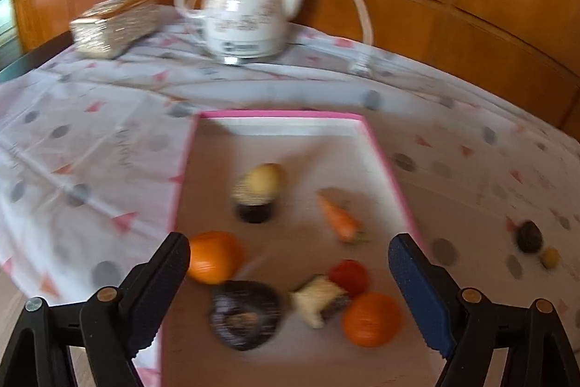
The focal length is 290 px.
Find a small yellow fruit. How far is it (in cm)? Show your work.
Position in the image: (263, 179)
Edges: (245, 180), (281, 180)
Span in pixels = 281 - 245 = 36 px
Physical span ≈ 2.8 cm
Depth = focal length * physical span / span in pixels = 290 * 2.8 / 36 = 22.6 cm
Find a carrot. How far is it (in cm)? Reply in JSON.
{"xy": [346, 227], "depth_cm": 22.0}
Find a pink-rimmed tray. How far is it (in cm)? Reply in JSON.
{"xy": [307, 382], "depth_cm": 14.2}
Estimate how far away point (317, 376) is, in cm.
14.6
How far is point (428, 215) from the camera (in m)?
0.261
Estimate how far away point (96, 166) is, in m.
0.259
